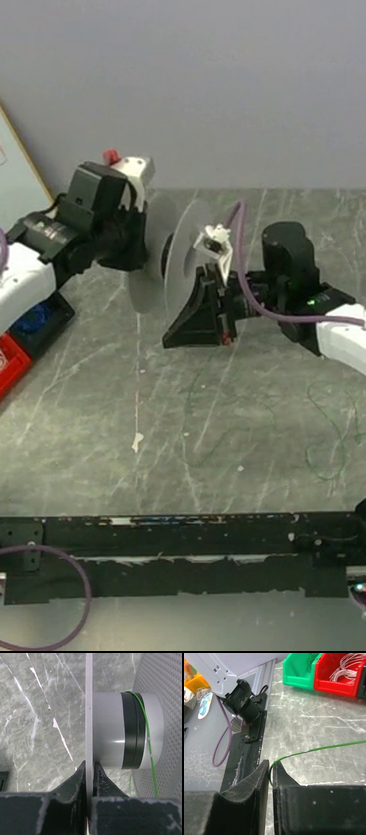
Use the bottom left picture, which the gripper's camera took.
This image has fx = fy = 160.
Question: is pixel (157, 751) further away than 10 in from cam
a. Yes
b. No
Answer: b

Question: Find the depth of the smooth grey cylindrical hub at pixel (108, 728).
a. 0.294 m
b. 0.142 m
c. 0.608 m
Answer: b

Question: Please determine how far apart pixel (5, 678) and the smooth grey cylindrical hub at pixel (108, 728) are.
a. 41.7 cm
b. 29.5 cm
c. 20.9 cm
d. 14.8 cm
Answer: b

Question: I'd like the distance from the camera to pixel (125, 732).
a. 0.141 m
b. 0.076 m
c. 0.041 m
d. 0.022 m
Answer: a

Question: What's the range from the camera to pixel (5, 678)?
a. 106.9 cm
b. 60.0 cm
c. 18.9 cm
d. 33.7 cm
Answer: d

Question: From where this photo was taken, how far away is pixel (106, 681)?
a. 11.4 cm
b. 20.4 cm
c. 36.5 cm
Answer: c

